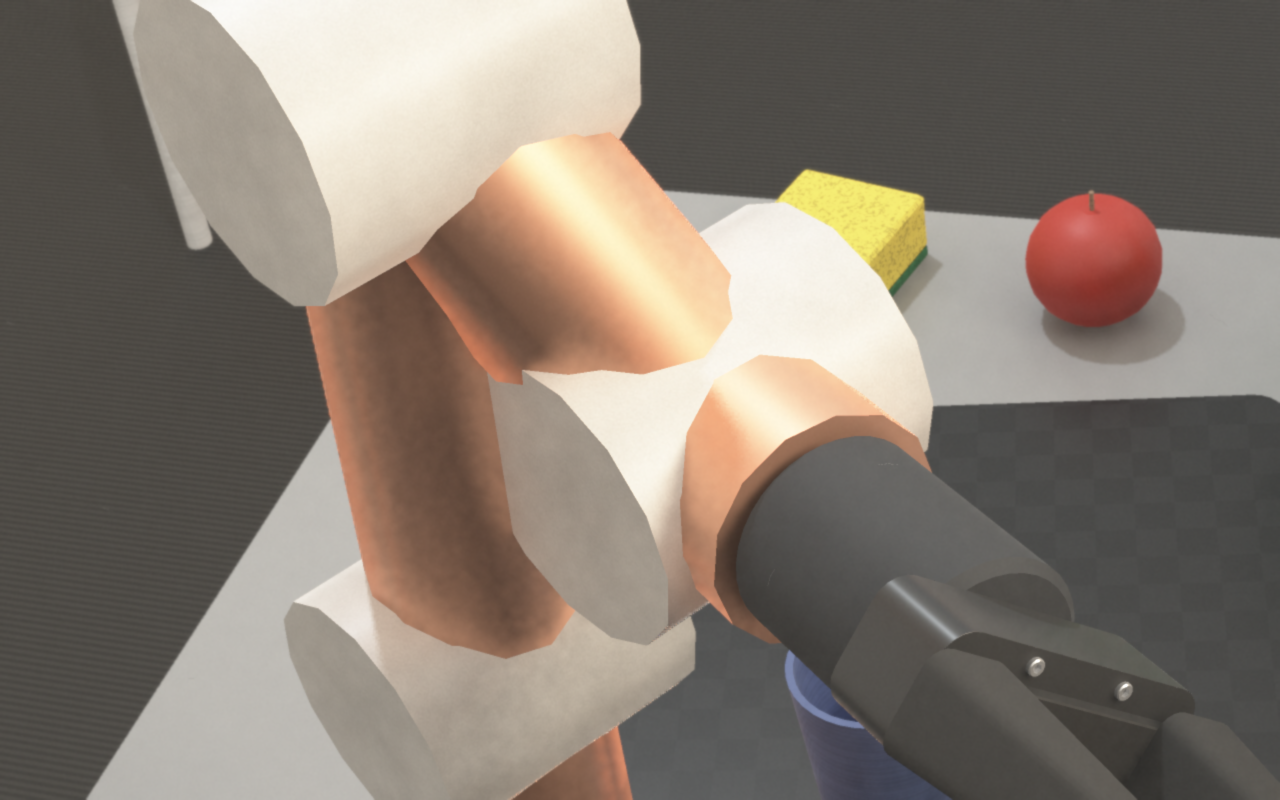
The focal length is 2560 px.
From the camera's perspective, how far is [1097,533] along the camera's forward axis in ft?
3.770

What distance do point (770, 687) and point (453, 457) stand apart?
38.1 centimetres

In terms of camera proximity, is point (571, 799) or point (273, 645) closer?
point (571, 799)

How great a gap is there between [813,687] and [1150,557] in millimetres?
218

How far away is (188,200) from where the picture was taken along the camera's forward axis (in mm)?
2811

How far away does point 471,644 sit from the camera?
81.1 cm

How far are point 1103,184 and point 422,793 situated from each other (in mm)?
1987

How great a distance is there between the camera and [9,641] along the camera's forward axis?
7.815ft

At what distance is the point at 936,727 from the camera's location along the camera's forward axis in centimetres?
58.6

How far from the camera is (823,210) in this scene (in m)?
1.311

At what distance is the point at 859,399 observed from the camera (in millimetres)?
709

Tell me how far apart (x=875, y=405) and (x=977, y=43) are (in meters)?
2.295

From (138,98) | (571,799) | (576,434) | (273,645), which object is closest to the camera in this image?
(576,434)

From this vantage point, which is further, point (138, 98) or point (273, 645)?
point (138, 98)

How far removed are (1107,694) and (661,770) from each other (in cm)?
45.6

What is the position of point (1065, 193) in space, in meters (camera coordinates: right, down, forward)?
(0.449, -0.218, 2.702)

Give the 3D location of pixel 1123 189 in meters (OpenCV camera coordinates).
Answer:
(0.509, -0.221, 2.693)

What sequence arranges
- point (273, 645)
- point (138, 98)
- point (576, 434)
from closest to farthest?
point (576, 434)
point (273, 645)
point (138, 98)

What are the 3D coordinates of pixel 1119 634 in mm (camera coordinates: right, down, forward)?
(206, 101, 1098)

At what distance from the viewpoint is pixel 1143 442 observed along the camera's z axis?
1.193 m

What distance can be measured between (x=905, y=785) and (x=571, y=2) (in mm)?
395

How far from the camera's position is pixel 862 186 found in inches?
52.10

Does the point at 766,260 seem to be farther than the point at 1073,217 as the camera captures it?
No
